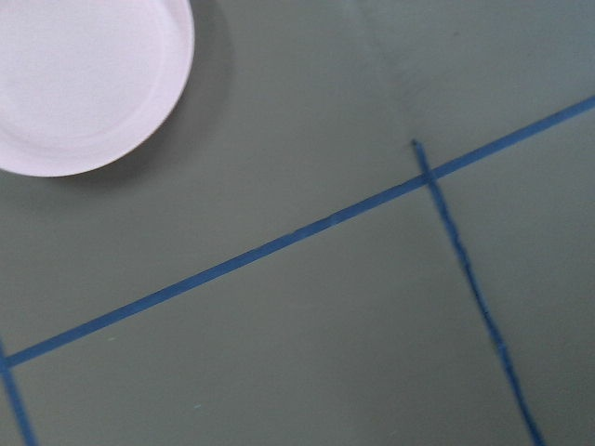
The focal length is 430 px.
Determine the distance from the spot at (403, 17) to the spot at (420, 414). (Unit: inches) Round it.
14
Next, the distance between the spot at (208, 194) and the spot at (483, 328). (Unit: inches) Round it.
11
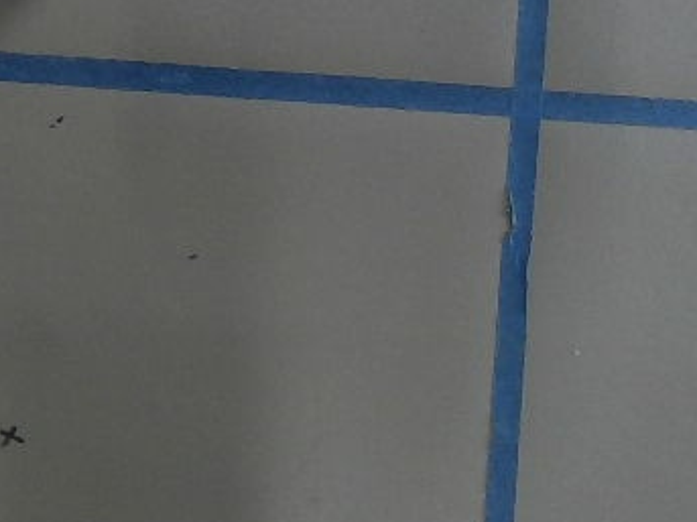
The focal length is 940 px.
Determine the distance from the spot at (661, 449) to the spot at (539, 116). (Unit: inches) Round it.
5
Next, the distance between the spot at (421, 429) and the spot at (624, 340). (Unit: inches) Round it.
3
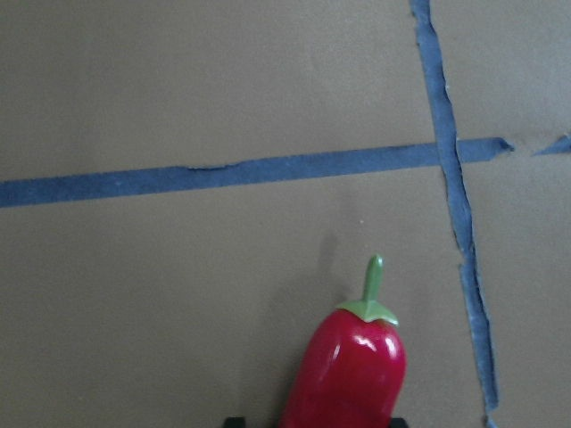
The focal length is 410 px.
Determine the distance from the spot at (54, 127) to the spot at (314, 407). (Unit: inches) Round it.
5
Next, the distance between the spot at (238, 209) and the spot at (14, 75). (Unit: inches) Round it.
4
